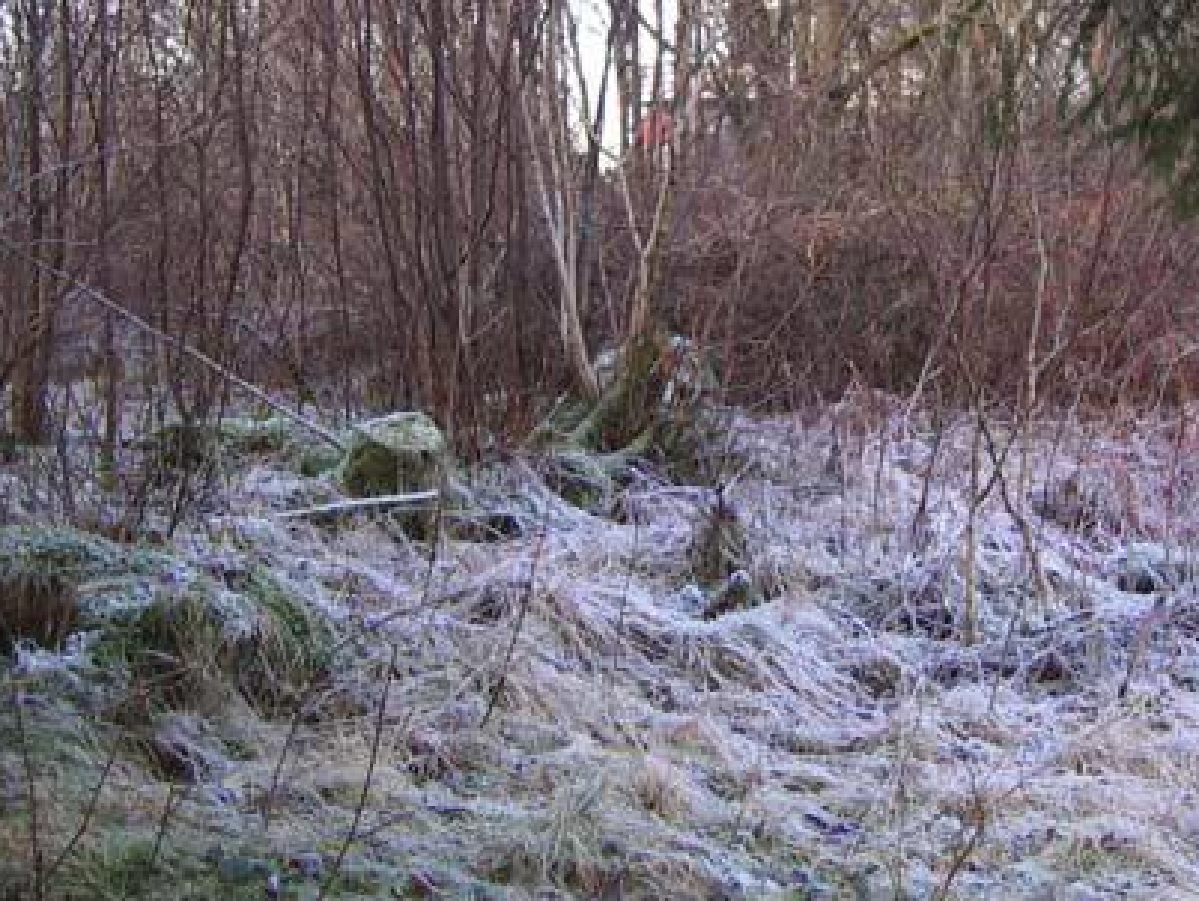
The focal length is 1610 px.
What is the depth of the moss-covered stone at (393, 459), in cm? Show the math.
Edges: (345, 455), (450, 455)
Physical span ≈ 34.0 cm
Span in the image = 450 - 345 = 105 px
Distance from the camera = focal length · physical span / span in the image = 1610 · 34.0 / 105 = 521.3 cm
